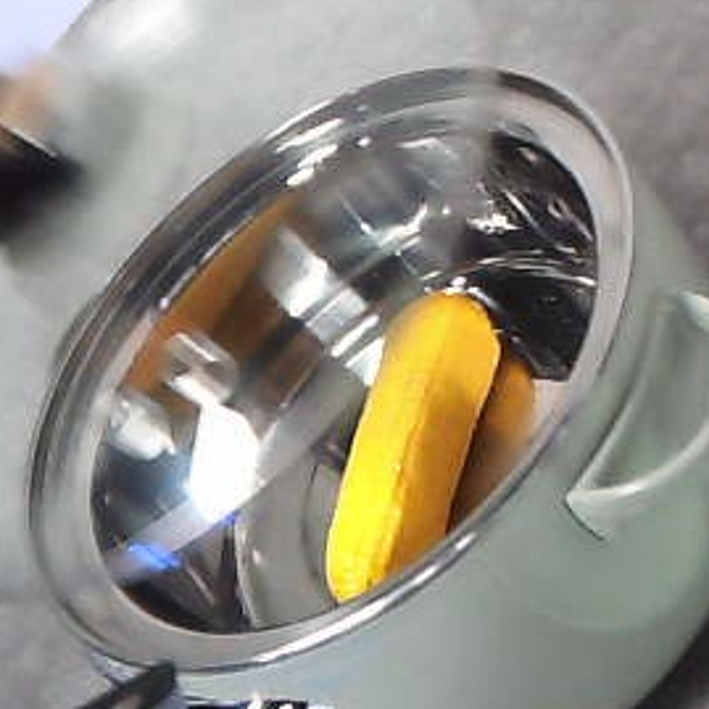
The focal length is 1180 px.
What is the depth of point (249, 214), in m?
0.472
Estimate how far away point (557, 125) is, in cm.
40.6
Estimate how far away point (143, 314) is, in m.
0.462
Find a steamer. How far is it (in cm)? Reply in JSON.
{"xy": [660, 546], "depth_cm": 35.7}
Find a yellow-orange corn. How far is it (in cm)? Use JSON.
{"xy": [404, 438], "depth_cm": 41.4}
